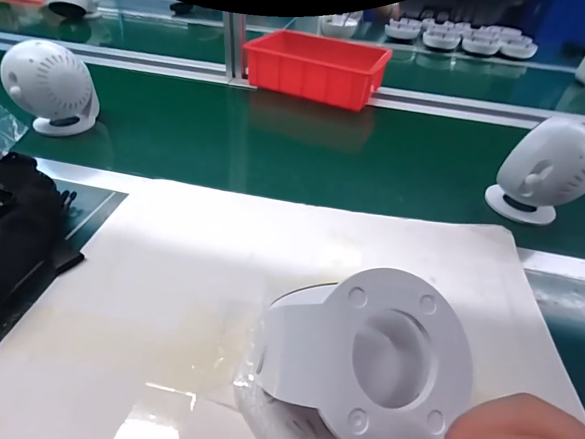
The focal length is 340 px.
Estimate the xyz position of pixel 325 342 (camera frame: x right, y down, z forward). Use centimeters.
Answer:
(1.7, 6.2, 17.4)

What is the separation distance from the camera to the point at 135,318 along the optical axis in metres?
0.333

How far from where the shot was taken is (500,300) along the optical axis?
363 millimetres

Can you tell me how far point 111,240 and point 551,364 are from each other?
46.7 centimetres

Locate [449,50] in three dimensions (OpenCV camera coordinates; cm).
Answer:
(50.3, -54.4, 110.8)

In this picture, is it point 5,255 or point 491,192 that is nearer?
point 5,255

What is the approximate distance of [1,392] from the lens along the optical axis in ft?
0.883

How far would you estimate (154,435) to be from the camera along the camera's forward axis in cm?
24.8

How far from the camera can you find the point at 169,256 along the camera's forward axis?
1.286ft

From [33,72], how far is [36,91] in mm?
29

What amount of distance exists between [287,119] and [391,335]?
27.20 inches

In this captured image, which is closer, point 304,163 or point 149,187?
point 149,187

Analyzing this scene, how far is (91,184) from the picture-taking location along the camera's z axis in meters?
0.451

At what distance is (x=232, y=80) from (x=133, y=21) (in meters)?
0.687

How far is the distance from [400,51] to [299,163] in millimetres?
639

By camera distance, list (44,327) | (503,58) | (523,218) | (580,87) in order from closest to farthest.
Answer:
(44,327)
(523,218)
(580,87)
(503,58)

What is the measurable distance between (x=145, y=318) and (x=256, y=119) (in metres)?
0.605

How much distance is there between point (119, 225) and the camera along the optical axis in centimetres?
41.4

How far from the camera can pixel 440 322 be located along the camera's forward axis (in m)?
0.192

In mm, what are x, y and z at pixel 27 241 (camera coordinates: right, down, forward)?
(-268, 22, 345)

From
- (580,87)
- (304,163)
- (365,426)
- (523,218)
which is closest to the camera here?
(365,426)

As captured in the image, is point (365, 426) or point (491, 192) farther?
point (491, 192)

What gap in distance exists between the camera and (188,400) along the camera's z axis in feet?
0.888
